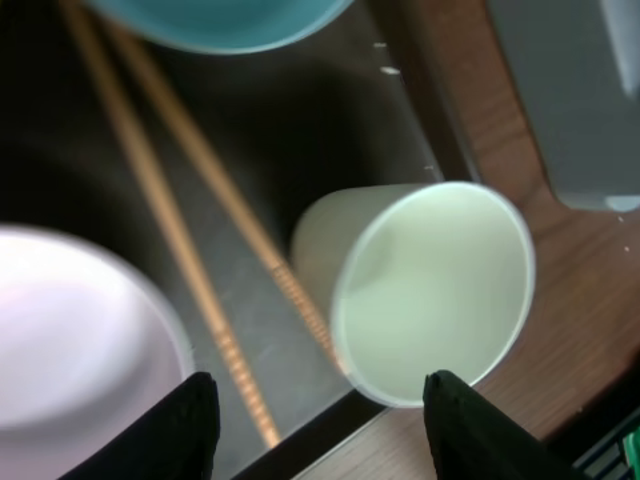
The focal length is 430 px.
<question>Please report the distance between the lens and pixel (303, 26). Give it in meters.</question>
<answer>Around 0.147 meters.</answer>
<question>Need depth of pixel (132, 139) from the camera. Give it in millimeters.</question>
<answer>Around 177 millimeters.</answer>
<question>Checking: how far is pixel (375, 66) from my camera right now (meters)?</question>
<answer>Around 0.206 meters.</answer>
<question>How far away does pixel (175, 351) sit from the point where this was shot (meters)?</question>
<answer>Around 0.166 meters.</answer>
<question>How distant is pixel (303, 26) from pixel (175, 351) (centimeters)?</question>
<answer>Around 12.8 centimeters.</answer>
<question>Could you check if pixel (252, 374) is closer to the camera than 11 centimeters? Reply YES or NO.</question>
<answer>NO.</answer>
